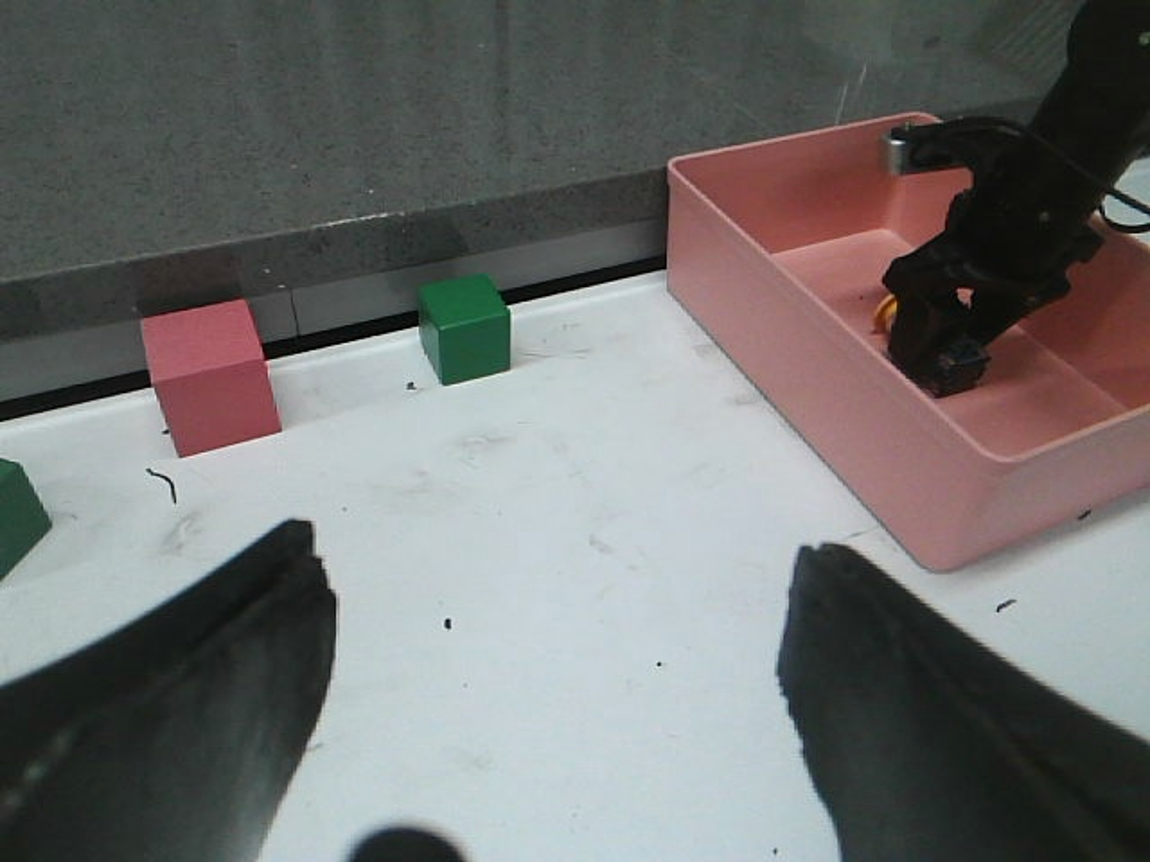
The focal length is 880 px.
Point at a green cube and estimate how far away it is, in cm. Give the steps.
Pixel: (464, 318)
Edge pixels: (456, 278), (475, 377)
Span in the image = sqrt((475 - 456)**2 + (377 - 278)**2) = 101 px
Real span ~ 6.5 cm
Depth = focal length * real span / span in the image = 880 * 6.5 / 101 = 56.6 cm
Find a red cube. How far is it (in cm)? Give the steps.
Pixel: (205, 351)
Edge pixels: (193, 310), (226, 444)
Span in the image = sqrt((226 - 193)**2 + (444 - 310)**2) = 138 px
Real span ~ 8.0 cm
Depth = focal length * real span / span in the image = 880 * 8.0 / 138 = 51.0 cm
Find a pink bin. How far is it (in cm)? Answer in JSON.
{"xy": [787, 225], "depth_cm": 69.0}
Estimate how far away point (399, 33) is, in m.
0.78
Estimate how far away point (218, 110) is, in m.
0.64
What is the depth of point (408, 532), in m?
0.48
